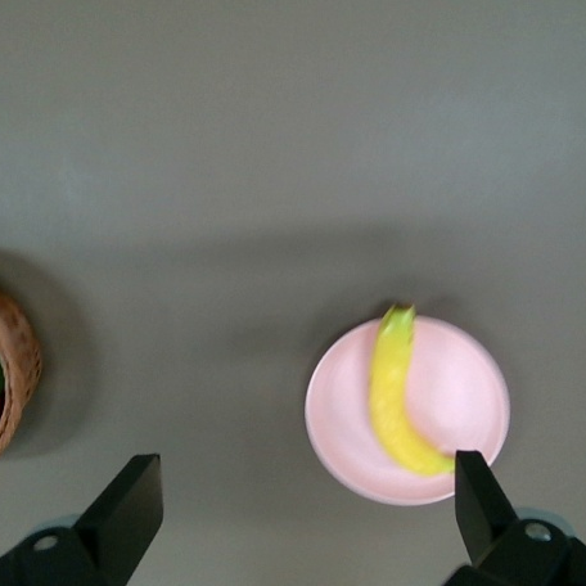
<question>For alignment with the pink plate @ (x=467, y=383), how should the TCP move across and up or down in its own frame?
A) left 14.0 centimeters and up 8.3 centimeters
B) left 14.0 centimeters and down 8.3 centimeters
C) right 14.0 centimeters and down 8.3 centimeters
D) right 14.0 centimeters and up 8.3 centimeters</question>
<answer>C</answer>
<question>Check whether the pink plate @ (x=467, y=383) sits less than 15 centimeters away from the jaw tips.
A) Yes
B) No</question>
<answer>B</answer>
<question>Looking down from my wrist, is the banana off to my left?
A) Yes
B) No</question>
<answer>B</answer>
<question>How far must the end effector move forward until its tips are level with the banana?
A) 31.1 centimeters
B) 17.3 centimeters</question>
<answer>A</answer>
